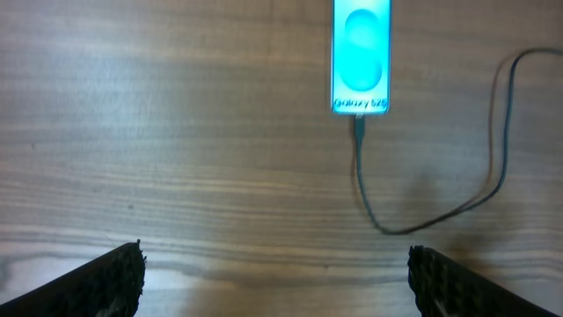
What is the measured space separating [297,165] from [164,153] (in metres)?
0.156

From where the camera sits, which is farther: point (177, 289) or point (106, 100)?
point (177, 289)

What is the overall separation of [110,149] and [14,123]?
10.3cm

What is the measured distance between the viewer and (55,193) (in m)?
0.321

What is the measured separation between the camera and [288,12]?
329mm

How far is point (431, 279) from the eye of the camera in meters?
0.086

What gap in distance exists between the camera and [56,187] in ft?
1.051

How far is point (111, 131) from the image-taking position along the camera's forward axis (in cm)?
32.1

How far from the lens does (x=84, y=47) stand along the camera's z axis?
12.21 inches

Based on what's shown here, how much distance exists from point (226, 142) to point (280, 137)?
0.063 meters

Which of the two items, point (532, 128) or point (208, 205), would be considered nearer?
point (208, 205)

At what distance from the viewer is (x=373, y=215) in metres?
0.362

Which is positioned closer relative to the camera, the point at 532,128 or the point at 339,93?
the point at 339,93

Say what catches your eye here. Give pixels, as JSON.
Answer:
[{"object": "thin black charger cable", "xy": [390, 232]}]

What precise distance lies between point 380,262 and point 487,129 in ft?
0.728

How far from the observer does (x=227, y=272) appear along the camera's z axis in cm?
35.1

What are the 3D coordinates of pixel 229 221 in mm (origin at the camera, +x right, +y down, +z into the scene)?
(-64, 75, 344)

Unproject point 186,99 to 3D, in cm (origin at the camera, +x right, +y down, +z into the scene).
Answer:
(-10.9, -6.9, 32.6)
